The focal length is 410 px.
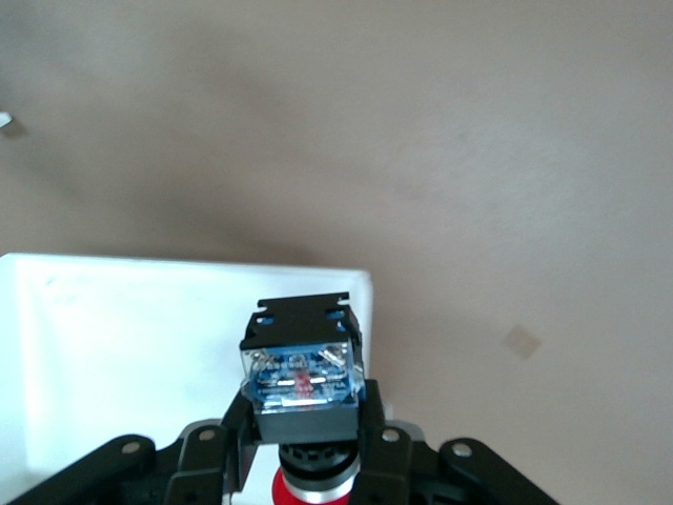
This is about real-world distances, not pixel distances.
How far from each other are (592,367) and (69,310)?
51.0 centimetres

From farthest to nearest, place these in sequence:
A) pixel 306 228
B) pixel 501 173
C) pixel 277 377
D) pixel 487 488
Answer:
1. pixel 306 228
2. pixel 501 173
3. pixel 277 377
4. pixel 487 488

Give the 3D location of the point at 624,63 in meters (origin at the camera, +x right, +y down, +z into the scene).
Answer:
(0.240, -0.161, 0.340)

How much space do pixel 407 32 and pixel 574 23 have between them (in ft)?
0.459

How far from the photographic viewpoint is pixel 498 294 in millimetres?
381

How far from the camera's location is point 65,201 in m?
0.434

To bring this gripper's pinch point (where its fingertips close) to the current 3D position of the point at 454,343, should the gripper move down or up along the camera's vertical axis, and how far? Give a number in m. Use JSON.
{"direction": "down", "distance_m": 0.027}

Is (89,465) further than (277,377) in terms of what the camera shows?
No

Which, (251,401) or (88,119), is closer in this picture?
(251,401)

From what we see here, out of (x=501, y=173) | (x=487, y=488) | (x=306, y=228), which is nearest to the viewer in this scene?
(x=487, y=488)

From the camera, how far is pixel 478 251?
379 millimetres

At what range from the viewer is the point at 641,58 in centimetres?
33.8

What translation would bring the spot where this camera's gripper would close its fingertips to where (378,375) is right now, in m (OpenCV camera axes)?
(0.050, 0.062, 0.246)

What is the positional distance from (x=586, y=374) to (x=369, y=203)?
260 mm

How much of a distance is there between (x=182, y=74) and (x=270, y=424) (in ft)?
1.232

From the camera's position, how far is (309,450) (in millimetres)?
143

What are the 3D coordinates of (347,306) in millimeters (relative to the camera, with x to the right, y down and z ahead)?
(3, 19, 151)

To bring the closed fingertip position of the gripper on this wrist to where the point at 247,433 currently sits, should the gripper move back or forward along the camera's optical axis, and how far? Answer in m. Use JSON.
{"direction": "back", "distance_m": 0.031}

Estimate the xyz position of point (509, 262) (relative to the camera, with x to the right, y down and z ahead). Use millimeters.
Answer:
(158, 8, 376)

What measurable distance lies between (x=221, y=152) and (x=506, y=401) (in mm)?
372

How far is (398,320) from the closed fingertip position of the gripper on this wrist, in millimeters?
245

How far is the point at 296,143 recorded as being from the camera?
1.280ft

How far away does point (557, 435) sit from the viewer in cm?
39.1

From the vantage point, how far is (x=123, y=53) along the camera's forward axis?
40.4 cm

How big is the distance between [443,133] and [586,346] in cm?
23.9

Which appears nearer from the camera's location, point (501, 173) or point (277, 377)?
point (277, 377)

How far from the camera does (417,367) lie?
403 mm
